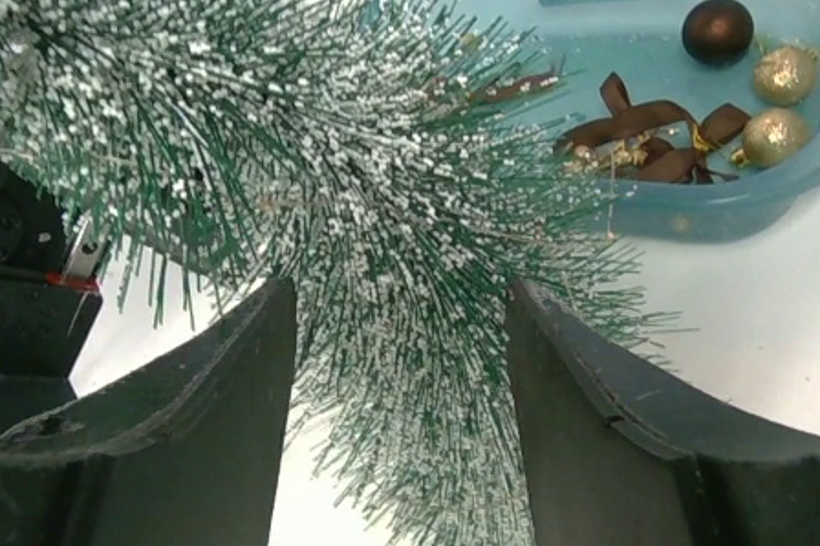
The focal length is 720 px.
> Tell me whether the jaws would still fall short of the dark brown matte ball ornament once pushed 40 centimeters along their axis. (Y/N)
N.
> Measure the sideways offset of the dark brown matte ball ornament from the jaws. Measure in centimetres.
Right: 22.3 centimeters.
